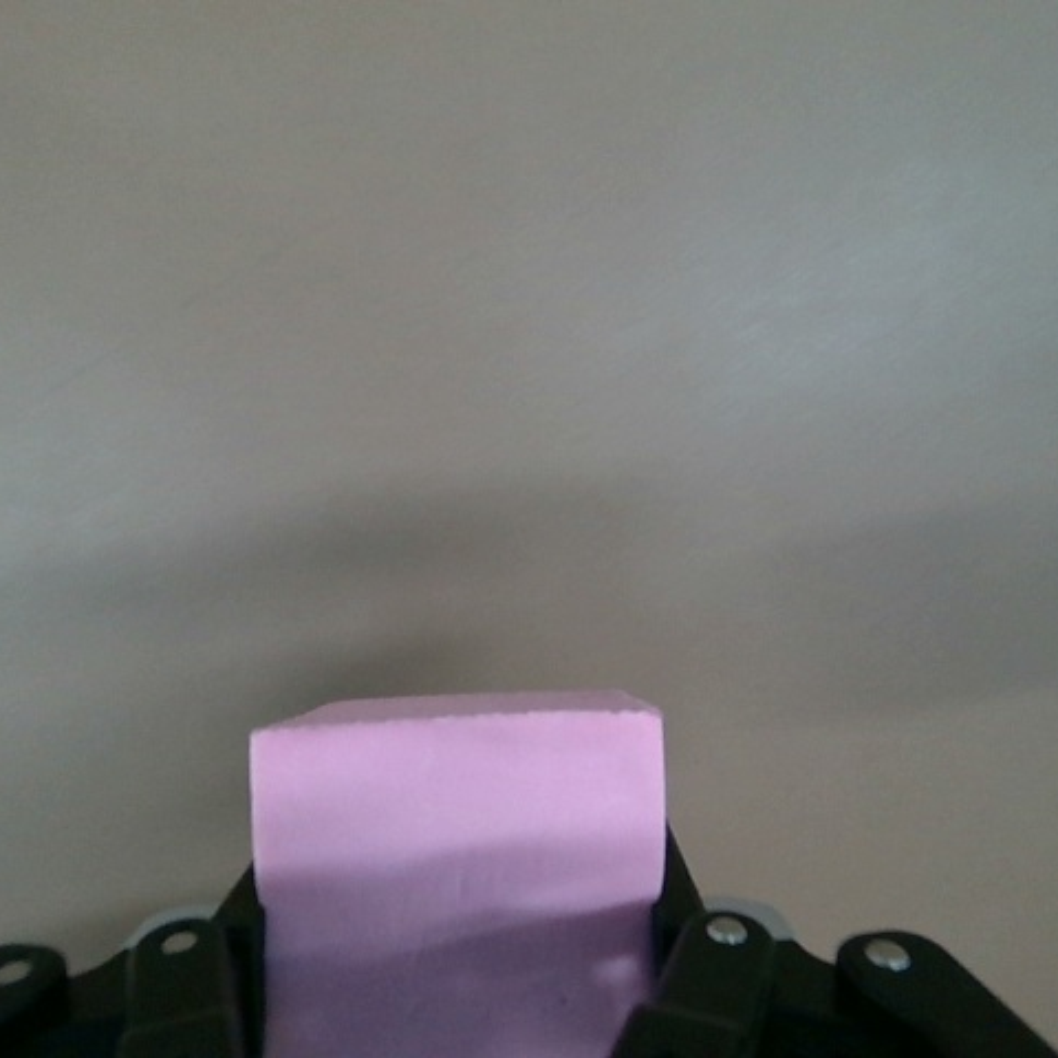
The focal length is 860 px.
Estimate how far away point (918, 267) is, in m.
0.30
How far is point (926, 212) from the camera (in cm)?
29.4
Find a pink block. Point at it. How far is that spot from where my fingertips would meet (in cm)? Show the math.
Where the fingertips would meet: at (476, 843), depth ≈ 16.4 cm
Pink block: at (461, 849), depth ≈ 11.8 cm
Forward = object depth - fingertip depth = 11.8 - 16.4 = -4.6 cm
Right of the fingertips ≈ 0.1 cm
Down from the fingertips ≈ -1.6 cm
Straight-line distance = √(forward² + right² + down²) = √((-4.6)² + 0.1² + (-1.6)²) = 4.9 cm
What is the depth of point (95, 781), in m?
0.34
